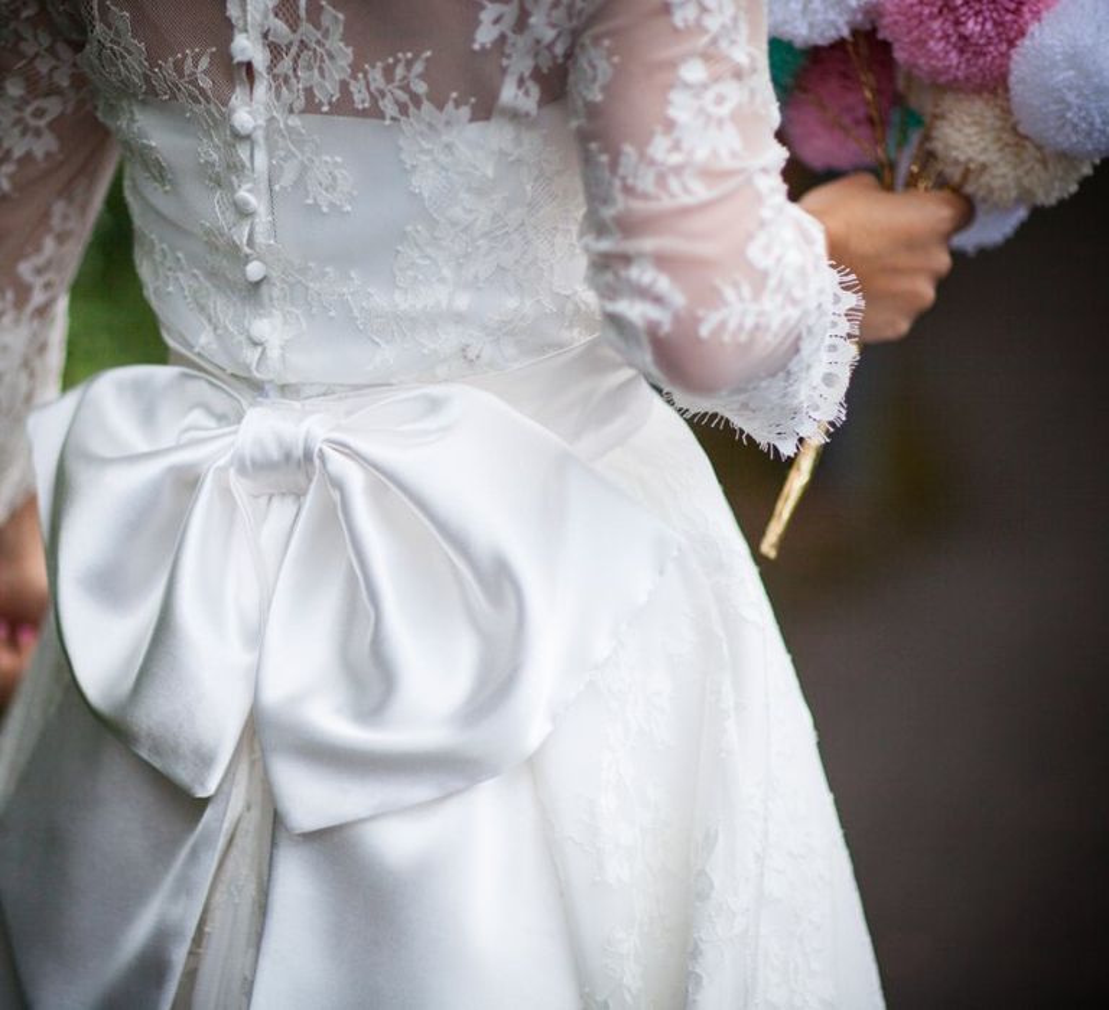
The span of the bow knot at 279,448 from edge to edge is 0.06 m.
Side to side, the width of the white satin bow at 357,592 is about 0.36 m.
The direct distance between the bow knot at 279,448 and the scalloped lace cuff at 799,380 works out to 0.32 m.
